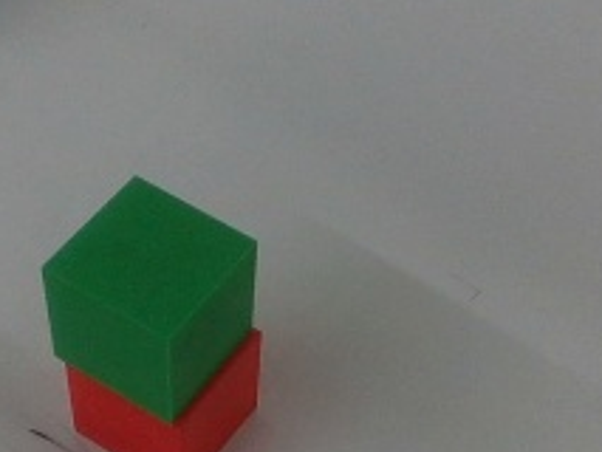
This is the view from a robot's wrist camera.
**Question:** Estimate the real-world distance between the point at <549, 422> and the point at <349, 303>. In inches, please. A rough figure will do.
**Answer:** The straight-line distance between the point at <549, 422> and the point at <349, 303> is 4 inches.

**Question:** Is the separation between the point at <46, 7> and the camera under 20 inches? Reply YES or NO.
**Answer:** NO

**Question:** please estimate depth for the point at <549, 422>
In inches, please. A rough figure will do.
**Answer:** From the lens, the point at <549, 422> is about 20 inches away.

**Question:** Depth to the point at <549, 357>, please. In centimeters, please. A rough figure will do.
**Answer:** The point at <549, 357> is at a depth of 53 centimeters.

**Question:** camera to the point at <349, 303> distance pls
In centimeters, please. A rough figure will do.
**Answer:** Measured from the camera, the point at <349, 303> is 53 centimeters away.

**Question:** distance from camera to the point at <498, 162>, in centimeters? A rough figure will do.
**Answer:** The point at <498, 162> sits 59 centimeters from the camera.

